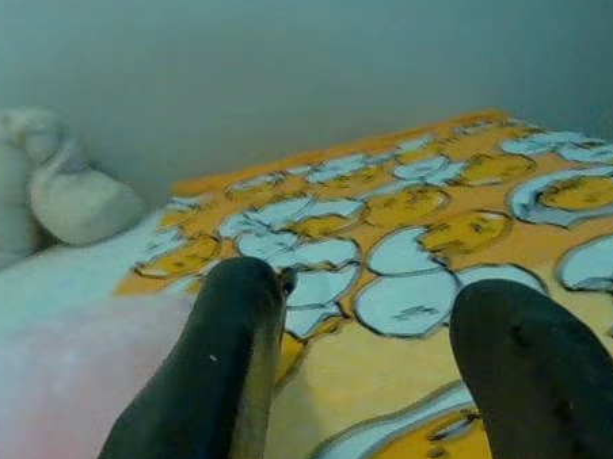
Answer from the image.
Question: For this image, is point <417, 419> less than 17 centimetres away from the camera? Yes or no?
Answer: no

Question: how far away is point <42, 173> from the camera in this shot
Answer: approximately 118.7 centimetres

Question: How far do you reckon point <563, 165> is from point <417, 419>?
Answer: approximately 57.5 centimetres

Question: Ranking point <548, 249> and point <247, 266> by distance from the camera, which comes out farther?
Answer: point <548, 249>

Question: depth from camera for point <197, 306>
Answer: approximately 8.8 centimetres

